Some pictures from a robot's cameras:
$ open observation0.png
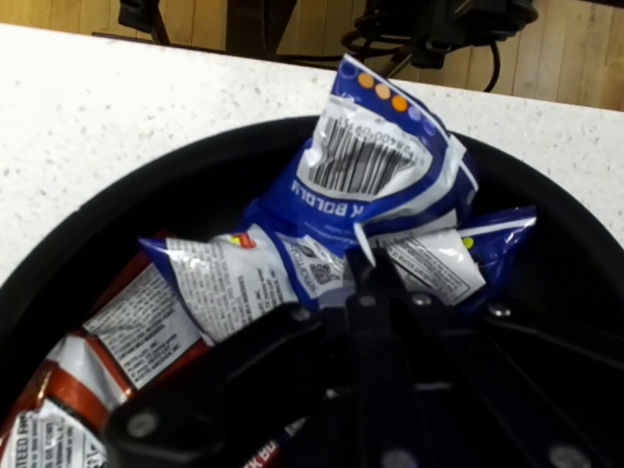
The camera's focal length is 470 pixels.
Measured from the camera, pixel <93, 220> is 5.9 inches away.
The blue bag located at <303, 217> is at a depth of 6.6 inches.
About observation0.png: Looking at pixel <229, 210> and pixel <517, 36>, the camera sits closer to pixel <229, 210>.
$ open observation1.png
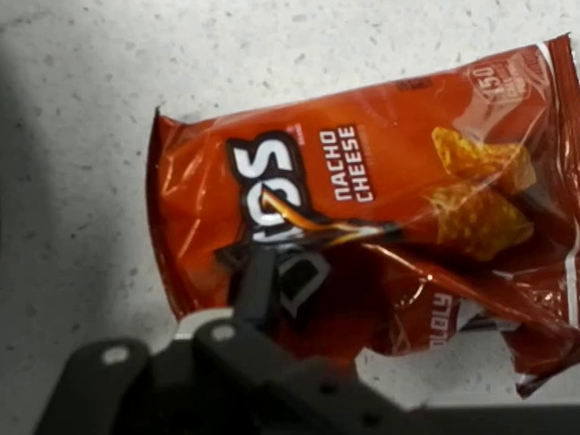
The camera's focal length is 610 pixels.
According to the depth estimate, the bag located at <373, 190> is 7.3 inches from the camera.
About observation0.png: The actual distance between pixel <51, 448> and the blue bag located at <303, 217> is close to 4.4 inches.
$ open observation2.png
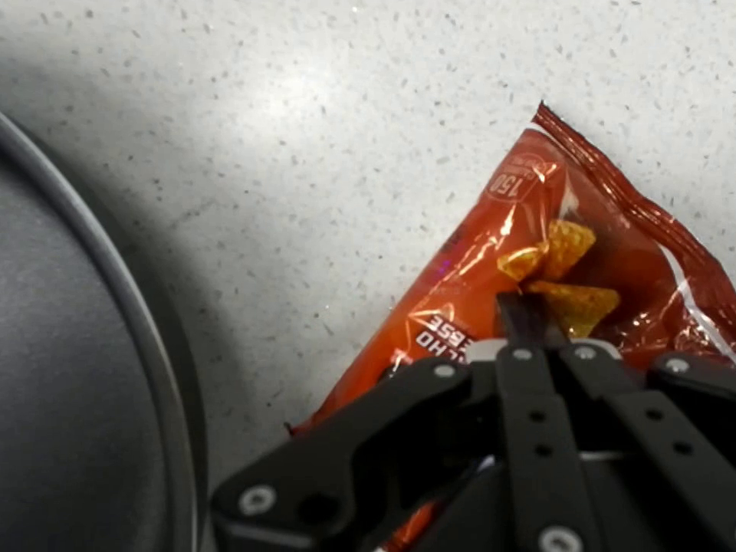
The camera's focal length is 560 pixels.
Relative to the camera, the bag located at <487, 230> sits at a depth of 6.6 inches.
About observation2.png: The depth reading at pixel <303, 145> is 8.0 inches.
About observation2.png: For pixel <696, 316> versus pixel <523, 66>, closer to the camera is pixel <696, 316>.
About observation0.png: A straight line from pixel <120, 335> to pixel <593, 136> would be 9.4 inches long.
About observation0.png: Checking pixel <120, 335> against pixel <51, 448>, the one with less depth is pixel <51, 448>.
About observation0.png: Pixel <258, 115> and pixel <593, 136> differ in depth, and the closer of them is pixel <258, 115>.
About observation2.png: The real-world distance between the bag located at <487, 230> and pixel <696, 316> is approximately 2.6 inches.
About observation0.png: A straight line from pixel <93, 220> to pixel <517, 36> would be 49.8 inches long.
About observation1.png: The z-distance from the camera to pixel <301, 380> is 3.6 inches.
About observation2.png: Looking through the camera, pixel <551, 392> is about 4.0 inches away.
